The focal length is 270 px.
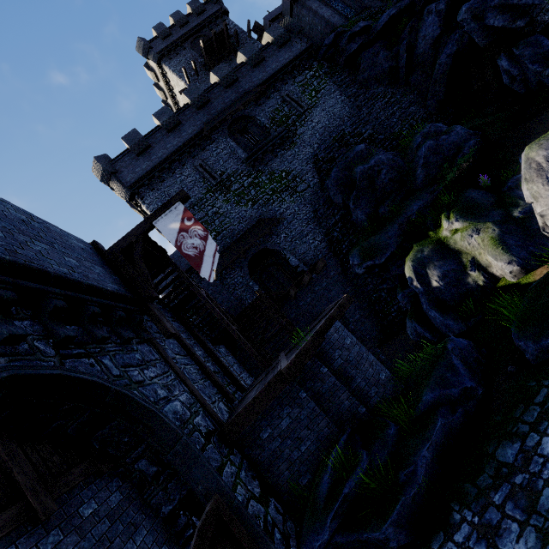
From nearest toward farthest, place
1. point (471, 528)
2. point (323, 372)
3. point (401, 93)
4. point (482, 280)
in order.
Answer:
point (471, 528) → point (323, 372) → point (482, 280) → point (401, 93)

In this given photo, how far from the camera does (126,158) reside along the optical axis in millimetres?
20969

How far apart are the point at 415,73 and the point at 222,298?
73.9ft

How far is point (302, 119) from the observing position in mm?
22000

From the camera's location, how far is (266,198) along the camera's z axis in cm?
2041

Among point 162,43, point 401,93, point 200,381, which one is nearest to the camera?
point 200,381

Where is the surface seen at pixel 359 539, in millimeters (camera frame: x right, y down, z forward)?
(1727, 5355, 5555)

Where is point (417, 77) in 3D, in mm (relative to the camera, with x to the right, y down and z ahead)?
(11040, -15218, 21219)

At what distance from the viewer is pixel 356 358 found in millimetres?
8727

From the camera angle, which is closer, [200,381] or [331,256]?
[200,381]

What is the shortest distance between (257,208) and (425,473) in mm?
17689

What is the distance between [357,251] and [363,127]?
11823 mm

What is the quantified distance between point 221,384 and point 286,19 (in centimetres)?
2944

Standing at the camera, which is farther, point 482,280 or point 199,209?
point 199,209

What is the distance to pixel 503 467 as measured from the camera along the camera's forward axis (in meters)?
4.77

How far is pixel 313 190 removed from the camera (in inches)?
808

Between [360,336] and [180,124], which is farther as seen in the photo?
[180,124]

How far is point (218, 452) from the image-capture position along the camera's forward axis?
6371mm

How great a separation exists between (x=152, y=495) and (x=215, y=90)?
25.8m

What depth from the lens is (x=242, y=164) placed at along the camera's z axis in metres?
21.1

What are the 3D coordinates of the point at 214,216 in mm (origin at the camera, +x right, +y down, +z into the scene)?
(-4437, -4248, 20141)

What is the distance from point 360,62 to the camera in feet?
73.6

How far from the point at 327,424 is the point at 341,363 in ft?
5.91
